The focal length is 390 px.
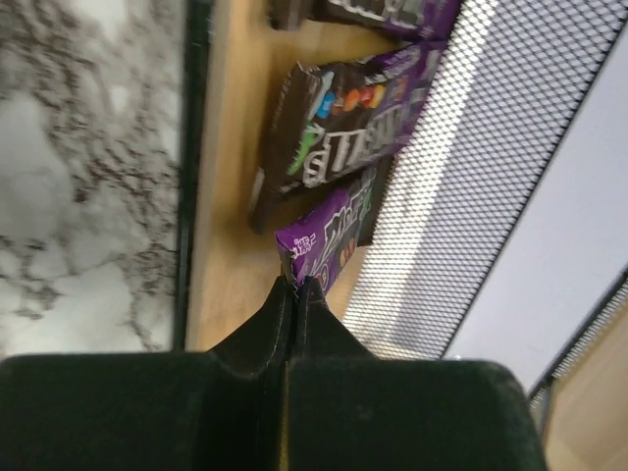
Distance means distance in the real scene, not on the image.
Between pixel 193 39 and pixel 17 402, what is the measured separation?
11.3 centimetres

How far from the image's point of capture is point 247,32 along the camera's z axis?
0.370 ft

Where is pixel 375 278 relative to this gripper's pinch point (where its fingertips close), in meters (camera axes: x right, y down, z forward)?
(0.067, 0.020, 0.247)

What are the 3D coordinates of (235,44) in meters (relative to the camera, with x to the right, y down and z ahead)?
(-0.024, -0.057, 0.111)

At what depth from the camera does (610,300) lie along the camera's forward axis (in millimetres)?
204

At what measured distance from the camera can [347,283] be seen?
28.3cm

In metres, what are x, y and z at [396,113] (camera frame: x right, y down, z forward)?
(0.037, -0.059, 0.178)

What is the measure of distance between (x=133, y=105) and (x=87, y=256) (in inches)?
2.05

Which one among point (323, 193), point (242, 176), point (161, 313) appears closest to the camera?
point (242, 176)

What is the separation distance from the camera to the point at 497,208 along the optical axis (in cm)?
38.7

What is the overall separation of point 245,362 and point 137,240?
8.7 centimetres

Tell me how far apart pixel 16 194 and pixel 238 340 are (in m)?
0.07

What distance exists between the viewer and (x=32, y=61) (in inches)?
3.55

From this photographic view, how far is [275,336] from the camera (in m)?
0.09

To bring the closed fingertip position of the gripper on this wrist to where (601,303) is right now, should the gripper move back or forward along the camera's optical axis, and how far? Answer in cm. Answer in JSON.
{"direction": "forward", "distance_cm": 5.9}

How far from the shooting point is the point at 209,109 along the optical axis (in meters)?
0.12

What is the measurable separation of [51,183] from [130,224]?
3.0 cm

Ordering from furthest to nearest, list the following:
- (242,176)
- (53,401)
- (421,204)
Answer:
1. (421,204)
2. (242,176)
3. (53,401)

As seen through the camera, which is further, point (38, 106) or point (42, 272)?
point (42, 272)

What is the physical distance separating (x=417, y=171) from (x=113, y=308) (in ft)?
0.89

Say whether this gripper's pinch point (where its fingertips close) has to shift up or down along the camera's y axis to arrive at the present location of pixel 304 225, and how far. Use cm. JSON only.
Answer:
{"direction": "up", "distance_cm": 2.4}

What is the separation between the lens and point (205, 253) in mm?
147

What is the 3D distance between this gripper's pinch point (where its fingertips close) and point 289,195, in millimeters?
37

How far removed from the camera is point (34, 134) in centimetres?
9.8

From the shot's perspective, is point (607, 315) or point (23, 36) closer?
point (23, 36)

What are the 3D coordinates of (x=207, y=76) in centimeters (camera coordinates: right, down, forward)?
(-3.4, -5.1, 12.0)

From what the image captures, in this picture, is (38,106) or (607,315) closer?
(38,106)
